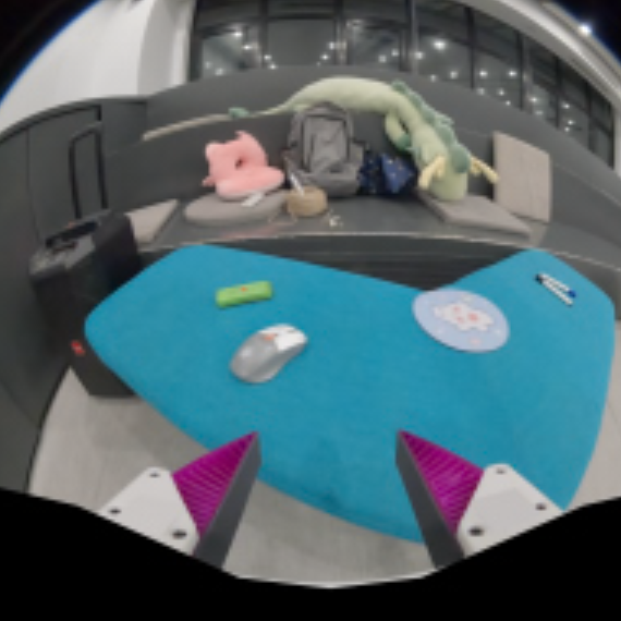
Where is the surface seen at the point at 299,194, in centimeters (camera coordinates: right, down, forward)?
(-4.6, -41.8, 97.2)

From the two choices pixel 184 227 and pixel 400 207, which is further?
pixel 400 207

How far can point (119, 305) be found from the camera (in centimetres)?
57.1

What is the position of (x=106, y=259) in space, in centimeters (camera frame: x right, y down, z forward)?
(-55.5, -14.6, 61.4)

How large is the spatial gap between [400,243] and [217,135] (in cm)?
98.1

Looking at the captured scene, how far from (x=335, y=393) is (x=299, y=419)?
0.208ft

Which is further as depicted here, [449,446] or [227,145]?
[227,145]

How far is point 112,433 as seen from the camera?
0.73 meters

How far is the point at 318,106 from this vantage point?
3.209 feet

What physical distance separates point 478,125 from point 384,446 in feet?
7.10

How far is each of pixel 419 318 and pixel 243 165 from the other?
1.05 metres

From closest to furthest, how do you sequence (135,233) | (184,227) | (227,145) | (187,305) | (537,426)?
(537,426)
(187,305)
(135,233)
(184,227)
(227,145)

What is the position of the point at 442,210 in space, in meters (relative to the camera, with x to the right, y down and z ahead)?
(0.503, -0.396, 0.978)

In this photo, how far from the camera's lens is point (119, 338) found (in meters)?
0.48

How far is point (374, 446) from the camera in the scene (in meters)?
0.31

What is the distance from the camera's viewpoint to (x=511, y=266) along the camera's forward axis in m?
0.70

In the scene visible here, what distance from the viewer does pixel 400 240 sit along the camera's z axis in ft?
2.80

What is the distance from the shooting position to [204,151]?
1.14 m

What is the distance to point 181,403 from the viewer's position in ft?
1.22

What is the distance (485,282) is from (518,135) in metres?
1.90

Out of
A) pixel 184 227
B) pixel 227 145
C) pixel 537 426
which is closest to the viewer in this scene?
pixel 537 426

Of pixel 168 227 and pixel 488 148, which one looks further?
pixel 488 148

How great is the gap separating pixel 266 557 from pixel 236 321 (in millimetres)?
571
